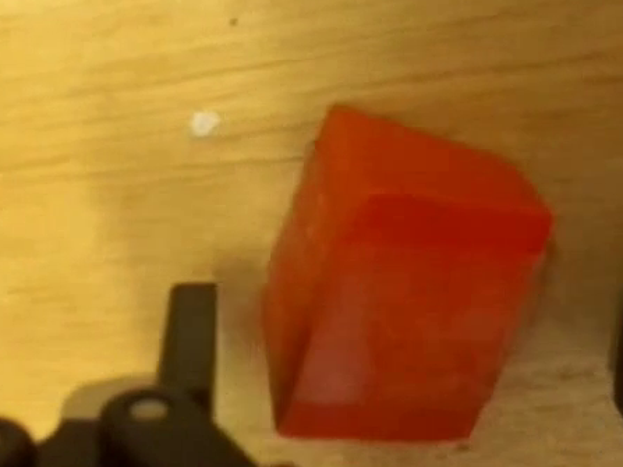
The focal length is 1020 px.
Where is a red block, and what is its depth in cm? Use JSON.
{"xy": [418, 223], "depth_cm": 13.4}
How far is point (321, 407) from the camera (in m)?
0.143
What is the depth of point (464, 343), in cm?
14.5
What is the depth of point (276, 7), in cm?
16.2
